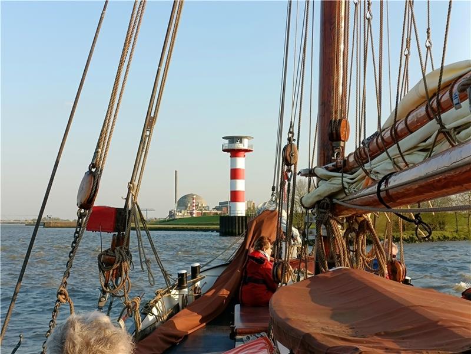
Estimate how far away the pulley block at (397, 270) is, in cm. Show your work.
Edge pixels: (396, 259), (396, 281)
True size ≈ 25.1 cm
Size in the image = 281 − 259 = 22 px
Focal length ≈ 440 px
Distance from the camera = focal length × true size / size in the image = 440 × 25.1 / 22 = 502.0 cm
